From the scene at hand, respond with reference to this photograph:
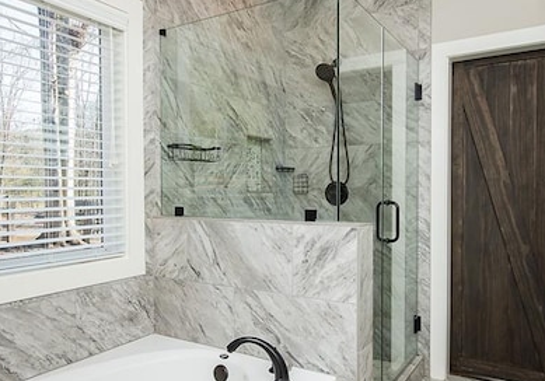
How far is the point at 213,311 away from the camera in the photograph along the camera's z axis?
208cm

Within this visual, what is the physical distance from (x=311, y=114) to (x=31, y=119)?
4.76 ft

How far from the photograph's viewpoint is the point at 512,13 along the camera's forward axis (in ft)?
8.97

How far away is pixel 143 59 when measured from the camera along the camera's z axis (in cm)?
233

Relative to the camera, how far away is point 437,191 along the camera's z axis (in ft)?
9.61

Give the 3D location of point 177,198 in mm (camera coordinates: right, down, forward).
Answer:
(-504, 46, 2429)

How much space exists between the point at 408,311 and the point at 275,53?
1841 mm

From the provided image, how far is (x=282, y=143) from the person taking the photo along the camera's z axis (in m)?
2.83

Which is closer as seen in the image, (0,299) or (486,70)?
(0,299)

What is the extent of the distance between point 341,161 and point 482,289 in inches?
55.6

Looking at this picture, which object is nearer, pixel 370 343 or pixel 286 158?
pixel 370 343

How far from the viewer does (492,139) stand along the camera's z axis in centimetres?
288

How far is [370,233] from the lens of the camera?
1.86 metres

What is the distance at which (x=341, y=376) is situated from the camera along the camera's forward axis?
5.64ft

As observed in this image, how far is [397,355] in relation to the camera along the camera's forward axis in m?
2.56

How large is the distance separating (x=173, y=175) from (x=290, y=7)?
115cm

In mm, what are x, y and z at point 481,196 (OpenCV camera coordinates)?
(1395, 45, 2917)

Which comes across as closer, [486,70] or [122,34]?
[122,34]

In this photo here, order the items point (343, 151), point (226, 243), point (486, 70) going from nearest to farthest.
point (226, 243) → point (343, 151) → point (486, 70)

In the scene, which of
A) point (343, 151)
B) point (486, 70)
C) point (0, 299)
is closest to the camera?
point (0, 299)

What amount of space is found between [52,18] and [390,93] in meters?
1.75

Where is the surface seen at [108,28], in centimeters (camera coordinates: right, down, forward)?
(-77, -76, 222)

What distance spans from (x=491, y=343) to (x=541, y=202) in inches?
38.9
